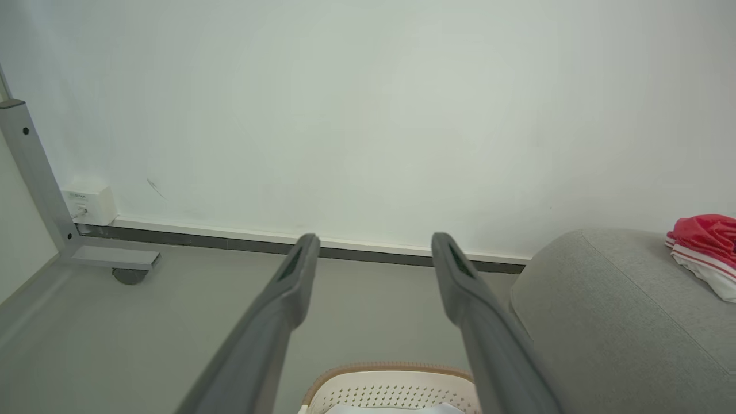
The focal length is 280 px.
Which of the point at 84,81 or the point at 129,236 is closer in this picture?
the point at 84,81

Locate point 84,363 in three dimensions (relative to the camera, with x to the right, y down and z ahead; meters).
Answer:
(-0.510, 0.259, 0.477)

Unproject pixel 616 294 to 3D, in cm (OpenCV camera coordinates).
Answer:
(40.8, 12.2, 44.3)

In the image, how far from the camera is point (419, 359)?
619 millimetres

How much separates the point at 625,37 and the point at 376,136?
578mm

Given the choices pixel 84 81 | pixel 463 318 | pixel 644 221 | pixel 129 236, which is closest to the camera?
pixel 463 318

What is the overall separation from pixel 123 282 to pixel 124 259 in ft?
0.230

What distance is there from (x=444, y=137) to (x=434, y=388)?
52.2 cm

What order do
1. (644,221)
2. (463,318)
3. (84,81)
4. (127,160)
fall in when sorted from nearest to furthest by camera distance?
(463,318)
(84,81)
(127,160)
(644,221)

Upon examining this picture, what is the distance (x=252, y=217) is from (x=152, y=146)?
268 mm

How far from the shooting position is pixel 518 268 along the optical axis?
92.5 centimetres

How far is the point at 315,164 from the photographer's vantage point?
26.52 inches

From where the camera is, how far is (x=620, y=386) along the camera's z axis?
1.311ft

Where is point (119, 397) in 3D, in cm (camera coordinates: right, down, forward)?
(-41.8, 29.9, 44.9)

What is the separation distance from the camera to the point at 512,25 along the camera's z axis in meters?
0.548

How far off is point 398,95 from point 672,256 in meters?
0.591

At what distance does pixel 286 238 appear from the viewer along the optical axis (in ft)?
2.519

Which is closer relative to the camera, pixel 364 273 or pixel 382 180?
pixel 382 180

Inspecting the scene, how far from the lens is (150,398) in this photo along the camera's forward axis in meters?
0.457

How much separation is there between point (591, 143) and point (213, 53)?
35.32 inches

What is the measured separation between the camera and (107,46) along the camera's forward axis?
19.91 inches

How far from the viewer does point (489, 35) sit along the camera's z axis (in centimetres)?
55.5

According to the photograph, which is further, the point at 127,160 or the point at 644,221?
the point at 644,221
